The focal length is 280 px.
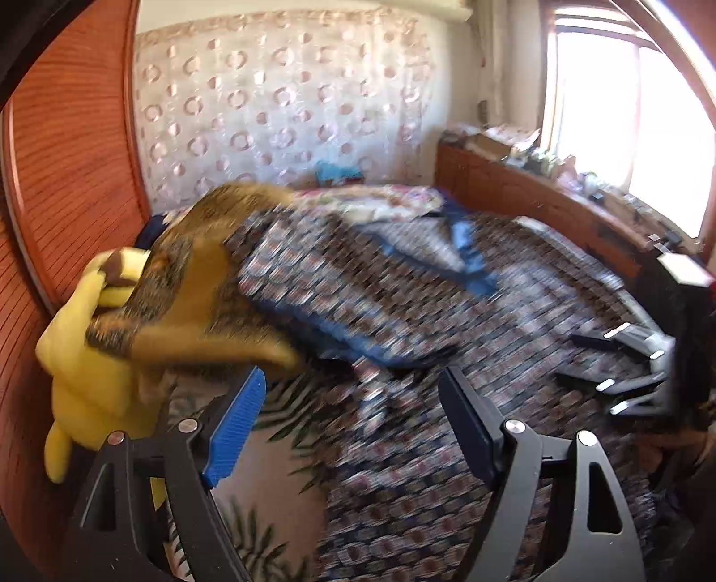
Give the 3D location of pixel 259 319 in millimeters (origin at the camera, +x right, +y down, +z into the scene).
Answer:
(-65, 13, 191)

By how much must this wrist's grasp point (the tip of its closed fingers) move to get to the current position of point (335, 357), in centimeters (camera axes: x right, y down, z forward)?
(-1.1, 0.5, 5.9)

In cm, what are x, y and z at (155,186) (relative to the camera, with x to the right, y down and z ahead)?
(-141.2, -82.9, 150.5)

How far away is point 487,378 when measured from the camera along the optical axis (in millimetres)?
206

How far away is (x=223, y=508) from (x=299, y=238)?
0.253m

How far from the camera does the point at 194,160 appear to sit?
4.967ft

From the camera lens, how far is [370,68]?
4.731 ft

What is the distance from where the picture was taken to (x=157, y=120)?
4.010ft

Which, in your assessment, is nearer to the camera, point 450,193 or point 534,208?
point 534,208

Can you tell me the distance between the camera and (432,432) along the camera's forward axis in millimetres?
172

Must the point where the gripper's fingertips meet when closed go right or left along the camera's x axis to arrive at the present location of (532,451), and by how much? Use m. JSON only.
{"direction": "right", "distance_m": 0.050}

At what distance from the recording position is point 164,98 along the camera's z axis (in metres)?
1.145

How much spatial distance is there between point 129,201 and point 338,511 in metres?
1.111

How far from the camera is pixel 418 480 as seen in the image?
14.5 centimetres

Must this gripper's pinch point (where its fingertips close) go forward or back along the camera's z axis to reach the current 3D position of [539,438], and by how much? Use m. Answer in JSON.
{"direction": "back", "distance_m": 0.070}

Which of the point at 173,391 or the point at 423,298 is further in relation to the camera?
the point at 423,298

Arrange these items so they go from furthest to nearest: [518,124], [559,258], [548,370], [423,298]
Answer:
[518,124]
[559,258]
[423,298]
[548,370]

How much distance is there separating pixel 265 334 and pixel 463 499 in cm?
17.4

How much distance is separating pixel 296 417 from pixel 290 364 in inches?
1.53

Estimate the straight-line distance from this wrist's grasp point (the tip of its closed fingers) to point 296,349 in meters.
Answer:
0.075

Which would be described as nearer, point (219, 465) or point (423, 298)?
point (219, 465)

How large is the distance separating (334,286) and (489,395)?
168 millimetres

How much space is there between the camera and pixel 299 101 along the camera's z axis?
150.4cm

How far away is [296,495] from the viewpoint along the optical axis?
0.455 ft

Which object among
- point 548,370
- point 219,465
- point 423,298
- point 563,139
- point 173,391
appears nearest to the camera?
point 219,465

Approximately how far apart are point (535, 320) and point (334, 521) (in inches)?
10.98

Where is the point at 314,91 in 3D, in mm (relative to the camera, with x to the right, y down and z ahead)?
(-250, -1429, 1480)
